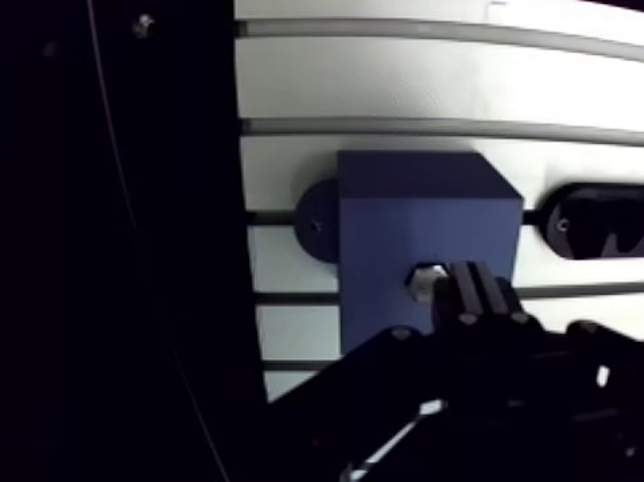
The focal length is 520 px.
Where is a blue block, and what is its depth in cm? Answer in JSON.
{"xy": [430, 206], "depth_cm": 20.2}
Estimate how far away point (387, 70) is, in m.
0.25
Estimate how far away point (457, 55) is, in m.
0.25
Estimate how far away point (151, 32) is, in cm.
22.7
